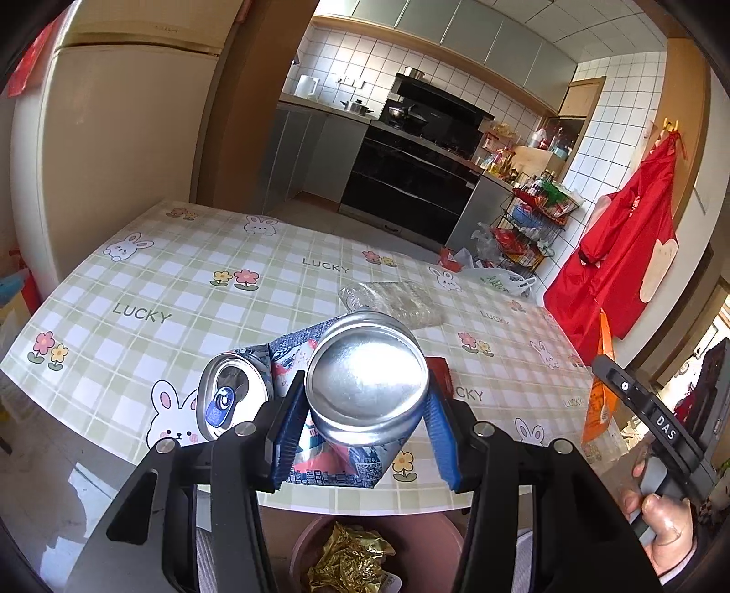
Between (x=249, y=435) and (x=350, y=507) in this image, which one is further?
(x=350, y=507)

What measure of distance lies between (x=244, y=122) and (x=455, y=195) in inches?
66.16

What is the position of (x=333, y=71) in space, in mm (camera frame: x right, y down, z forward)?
(-271, -2107, 1902)

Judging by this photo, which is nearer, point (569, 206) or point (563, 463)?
point (563, 463)

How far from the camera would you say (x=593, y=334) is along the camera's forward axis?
73.6 cm

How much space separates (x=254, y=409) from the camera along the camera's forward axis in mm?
119

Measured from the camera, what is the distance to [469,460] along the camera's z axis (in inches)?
2.65

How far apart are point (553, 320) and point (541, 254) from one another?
912mm

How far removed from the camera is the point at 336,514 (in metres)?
0.203

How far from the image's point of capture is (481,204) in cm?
188.8

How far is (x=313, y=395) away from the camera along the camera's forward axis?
0.340 ft

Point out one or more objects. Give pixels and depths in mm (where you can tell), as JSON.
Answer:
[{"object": "crumpled gold wrapper", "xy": [349, 559]}, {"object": "crushed drink can", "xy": [367, 381], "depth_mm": 105}, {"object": "cream fridge", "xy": [123, 151]}, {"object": "red apron", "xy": [616, 256]}, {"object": "table", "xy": [151, 292], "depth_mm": 317}, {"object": "flattened clear plastic bottle", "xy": [393, 301]}]

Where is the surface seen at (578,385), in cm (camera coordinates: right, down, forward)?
(53.9, 20.5, 52.7)

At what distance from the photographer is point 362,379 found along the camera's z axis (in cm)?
10.5

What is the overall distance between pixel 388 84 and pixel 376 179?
3.347ft

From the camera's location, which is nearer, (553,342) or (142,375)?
(142,375)

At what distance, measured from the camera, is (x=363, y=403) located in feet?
0.332

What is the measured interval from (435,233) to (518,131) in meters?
1.374
